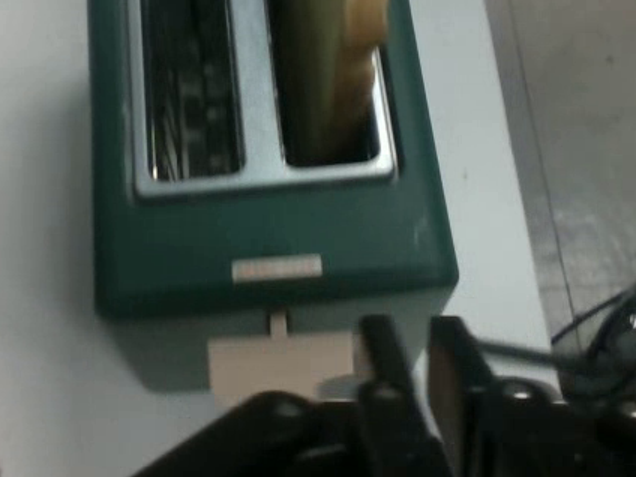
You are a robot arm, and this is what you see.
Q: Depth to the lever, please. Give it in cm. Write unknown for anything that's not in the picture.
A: 30.2 cm
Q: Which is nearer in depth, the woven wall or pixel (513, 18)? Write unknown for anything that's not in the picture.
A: unknown
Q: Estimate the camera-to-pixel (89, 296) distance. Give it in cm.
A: 46.8 cm
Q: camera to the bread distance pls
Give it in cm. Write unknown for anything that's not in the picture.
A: 30.5 cm
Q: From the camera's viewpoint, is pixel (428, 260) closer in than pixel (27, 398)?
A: Yes
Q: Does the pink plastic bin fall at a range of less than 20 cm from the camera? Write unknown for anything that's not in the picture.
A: unknown
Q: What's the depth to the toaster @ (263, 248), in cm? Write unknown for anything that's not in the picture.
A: 30.7 cm
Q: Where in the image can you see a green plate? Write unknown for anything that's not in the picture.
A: unknown
